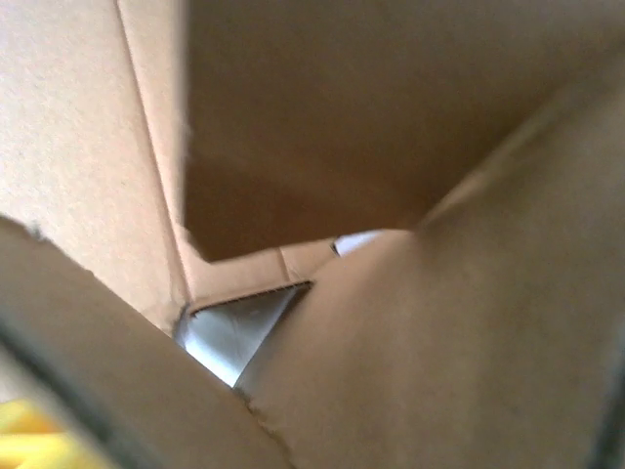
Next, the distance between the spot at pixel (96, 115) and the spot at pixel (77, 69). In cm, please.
~2.8 centimeters.
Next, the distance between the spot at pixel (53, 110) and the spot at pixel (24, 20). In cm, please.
~5.5 centimeters.
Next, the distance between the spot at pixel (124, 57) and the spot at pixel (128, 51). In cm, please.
~0.4 centimeters.
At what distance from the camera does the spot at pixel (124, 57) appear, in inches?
~7.9 inches.
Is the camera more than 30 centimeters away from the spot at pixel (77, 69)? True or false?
False.
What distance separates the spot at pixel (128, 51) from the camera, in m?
~0.201 meters.
